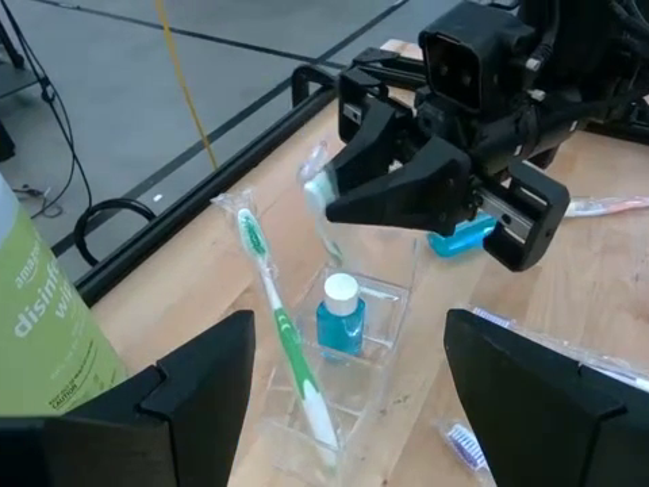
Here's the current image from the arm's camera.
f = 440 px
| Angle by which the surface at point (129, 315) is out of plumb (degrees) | 90 |
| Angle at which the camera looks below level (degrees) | 45 |
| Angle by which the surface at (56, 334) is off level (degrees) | 89 |
